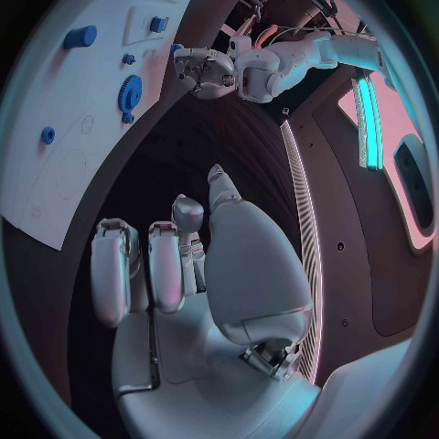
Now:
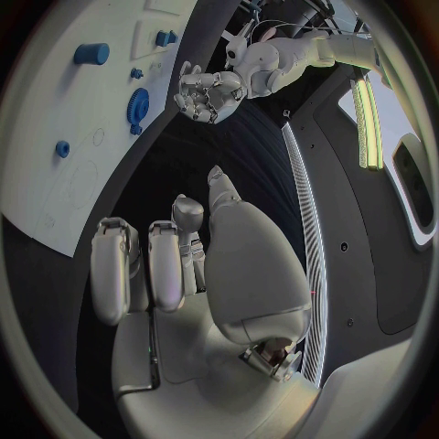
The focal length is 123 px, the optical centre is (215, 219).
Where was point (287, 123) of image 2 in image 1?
[286, 120]
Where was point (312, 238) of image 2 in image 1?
[308, 236]
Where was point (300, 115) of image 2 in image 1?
[299, 114]
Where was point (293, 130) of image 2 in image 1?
[291, 128]
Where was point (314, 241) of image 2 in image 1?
[310, 240]
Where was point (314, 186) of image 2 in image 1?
[311, 185]
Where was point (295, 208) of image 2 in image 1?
[293, 207]
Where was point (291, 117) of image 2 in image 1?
[290, 115]
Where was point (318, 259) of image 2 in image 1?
[314, 258]
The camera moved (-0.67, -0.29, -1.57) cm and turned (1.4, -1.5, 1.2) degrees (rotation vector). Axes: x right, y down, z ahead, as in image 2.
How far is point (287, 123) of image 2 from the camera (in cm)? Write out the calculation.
In image 1: (286, 120)
Lens distortion: too large to triangulate
Estimated depth ~ 237.5 cm
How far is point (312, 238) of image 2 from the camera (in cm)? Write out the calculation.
In image 1: (308, 236)
Lens distortion: too large to triangulate
Estimated depth ~ 119.9 cm
